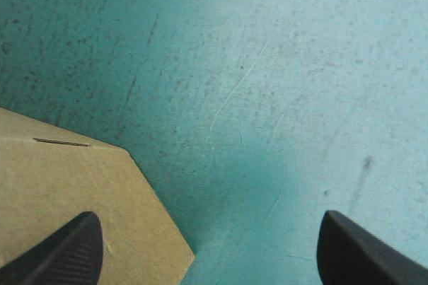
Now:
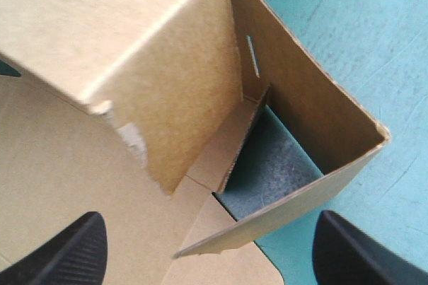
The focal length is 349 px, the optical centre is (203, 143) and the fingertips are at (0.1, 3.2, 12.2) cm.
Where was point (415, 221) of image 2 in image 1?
[295, 249]
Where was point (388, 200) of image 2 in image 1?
[265, 232]
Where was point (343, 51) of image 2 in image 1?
[192, 74]
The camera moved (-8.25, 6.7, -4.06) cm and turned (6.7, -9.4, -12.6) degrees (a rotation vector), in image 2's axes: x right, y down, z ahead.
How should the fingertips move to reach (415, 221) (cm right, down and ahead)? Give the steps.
Match in image 1: (295, 249)
Lens distortion: small
With the camera's turn undone = (295, 249) rotated by (-6.7, 9.4, 12.6) degrees = (332, 329)
Parallax in y = 329 − 221 = 108 px
Pixels from centre = 329 − 143 = 186 px
Depth = (focal length × move down − pixels from centre × move ahead) / parallax = (349 × 6.7 − 186 × (-4.06)) / 108 = (2338.3 − (-755.16)) / 108 = 3093.46 / 108 = 28.6 cm
Right of the camera ≈ 17.1 cm
Down from the camera ≈ 6.3 cm
Offset = (right, down, depth) − fingertips = (17.1, 6.3, 28.6) − (0.1, 3.2, 12.2) = (17.0, 3.1, 16.4) cm
Between the fingers? no
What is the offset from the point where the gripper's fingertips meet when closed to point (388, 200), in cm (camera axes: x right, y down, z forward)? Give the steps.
Match in image 1: (265, 232)
Lens distortion: small
With the camera's turn undone = (265, 232) rotated by (-6.7, 9.4, 12.6) degrees = (302, 301)
Parallax in y = 301 − 200 = 101 px
Pixels from centre = 301 − 143 = 158 px
Depth = (focal length × move down − pixels from centre × move ahead) / parallax = (349 × 6.7 − 158 × (-4.06)) / 101 = (2338.3 − (-641.48)) / 101 = 2979.78 / 101 = 29.5 cm
Right of the camera ≈ 15.4 cm
Down from the camera ≈ 4.7 cm
Offset = (right, down, depth) − fingertips = (15.4, 4.7, 29.5) − (0.1, 3.2, 12.2) = (15.3, 1.5, 17.3) cm
Between the fingers? no
